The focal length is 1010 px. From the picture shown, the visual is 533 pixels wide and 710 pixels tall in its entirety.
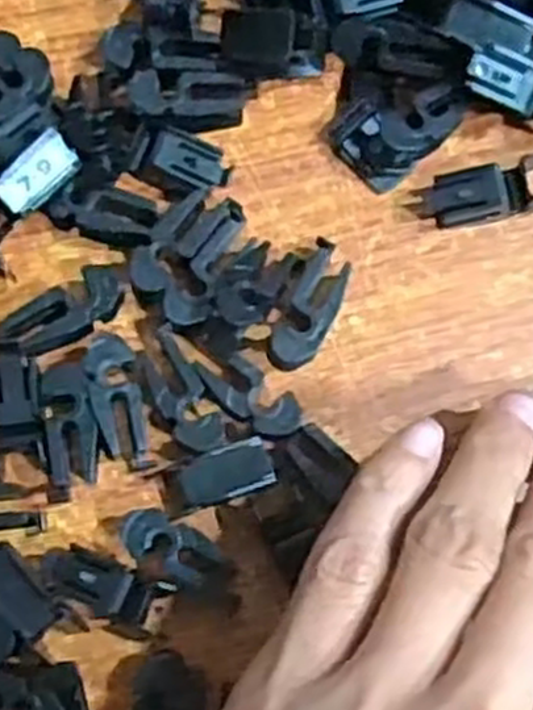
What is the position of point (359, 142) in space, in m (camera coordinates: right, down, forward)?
(0.021, -0.049, 0.236)

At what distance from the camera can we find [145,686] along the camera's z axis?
0.205 m

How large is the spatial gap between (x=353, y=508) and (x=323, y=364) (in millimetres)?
51

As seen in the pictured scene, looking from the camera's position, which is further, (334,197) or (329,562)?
(334,197)

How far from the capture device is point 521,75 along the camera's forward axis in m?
0.230

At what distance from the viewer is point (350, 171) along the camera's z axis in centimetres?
24.0

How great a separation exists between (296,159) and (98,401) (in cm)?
7.5

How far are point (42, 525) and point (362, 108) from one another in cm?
12.0

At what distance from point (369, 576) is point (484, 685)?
29 millimetres

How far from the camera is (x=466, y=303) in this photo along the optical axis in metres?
0.235

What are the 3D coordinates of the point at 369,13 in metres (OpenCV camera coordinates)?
(0.023, -0.076, 0.231)

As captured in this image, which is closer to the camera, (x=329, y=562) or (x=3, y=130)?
(x=329, y=562)

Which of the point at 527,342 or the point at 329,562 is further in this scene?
the point at 527,342

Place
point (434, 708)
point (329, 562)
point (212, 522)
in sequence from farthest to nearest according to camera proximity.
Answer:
point (212, 522)
point (329, 562)
point (434, 708)

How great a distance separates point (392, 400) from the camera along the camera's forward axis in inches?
9.02

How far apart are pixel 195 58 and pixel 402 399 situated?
9.1cm

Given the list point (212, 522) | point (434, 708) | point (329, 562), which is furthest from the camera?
point (212, 522)

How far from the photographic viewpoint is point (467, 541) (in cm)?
17.4

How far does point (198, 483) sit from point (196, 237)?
5.5 centimetres

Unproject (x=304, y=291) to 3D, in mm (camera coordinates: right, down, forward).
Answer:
(8, -14, 224)

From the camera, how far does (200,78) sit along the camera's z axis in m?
0.232

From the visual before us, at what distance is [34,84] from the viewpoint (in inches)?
9.06

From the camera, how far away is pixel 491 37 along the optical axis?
0.228 meters
